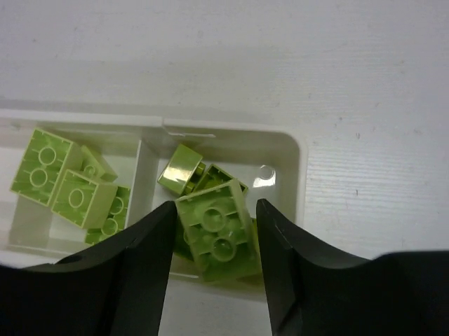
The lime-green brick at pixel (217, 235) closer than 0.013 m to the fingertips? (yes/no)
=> No
